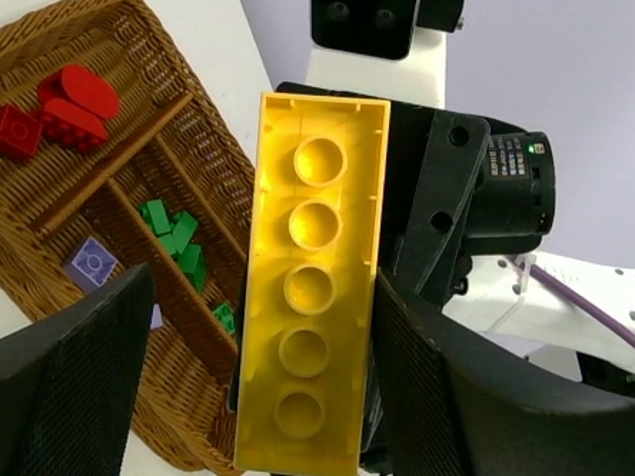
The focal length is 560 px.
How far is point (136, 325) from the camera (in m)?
0.134
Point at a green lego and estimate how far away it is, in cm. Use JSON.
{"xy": [186, 225], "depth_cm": 54.2}
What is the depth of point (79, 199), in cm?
41.6
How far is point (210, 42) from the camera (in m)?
0.767
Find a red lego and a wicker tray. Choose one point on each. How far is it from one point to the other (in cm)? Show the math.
Red lego: at (15, 133), depth ≈ 42.6 cm
Wicker tray: at (186, 379), depth ≈ 52.5 cm
Offset in the image plane ≈ 24.7 cm
Depth offset = 52.5 − 42.6 = 9.9 cm
Straight-line distance = √(offset in the image plane² + depth offset²) = √(24.7² + 9.9²) = 26.6 cm
